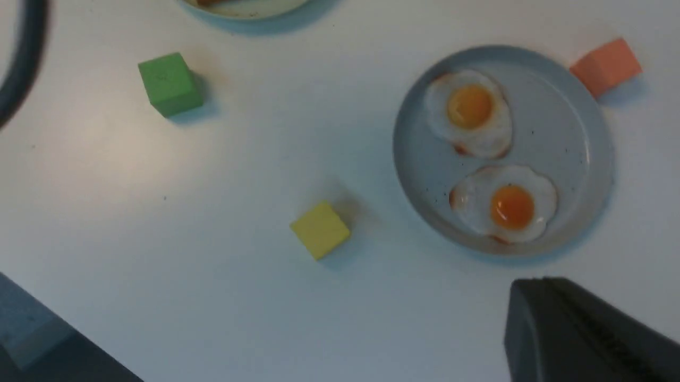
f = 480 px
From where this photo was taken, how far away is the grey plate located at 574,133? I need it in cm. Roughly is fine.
46 centimetres

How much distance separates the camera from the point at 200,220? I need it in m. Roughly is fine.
0.43 metres

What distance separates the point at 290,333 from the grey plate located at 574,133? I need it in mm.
323 millimetres

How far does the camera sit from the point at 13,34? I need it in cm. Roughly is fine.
43 centimetres

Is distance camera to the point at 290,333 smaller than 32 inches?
yep

